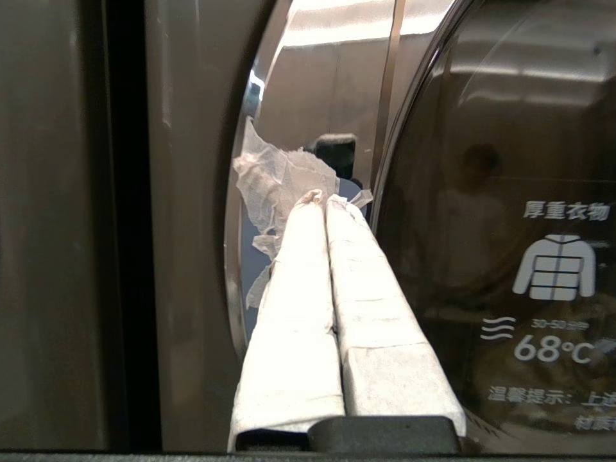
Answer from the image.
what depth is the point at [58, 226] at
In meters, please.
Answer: 0.286 meters from the camera.
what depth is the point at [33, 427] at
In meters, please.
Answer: 0.319 meters from the camera.
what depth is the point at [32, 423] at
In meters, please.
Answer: 0.318 meters from the camera.
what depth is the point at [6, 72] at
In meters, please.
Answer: 0.256 meters from the camera.
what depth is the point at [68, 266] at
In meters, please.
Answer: 0.291 meters from the camera.
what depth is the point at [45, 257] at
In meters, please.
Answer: 0.291 meters from the camera.
